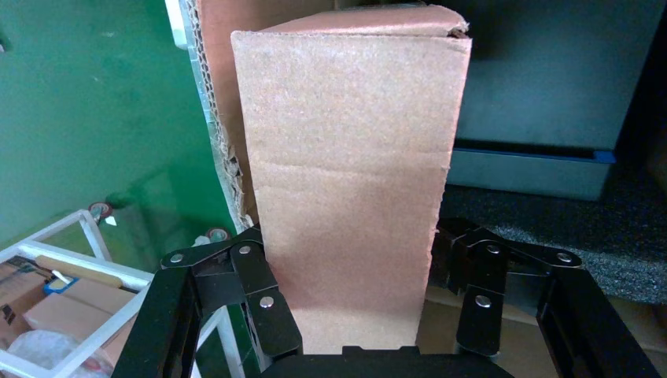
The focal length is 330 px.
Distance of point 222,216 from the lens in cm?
63.4 cm
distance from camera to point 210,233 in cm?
65.7 cm
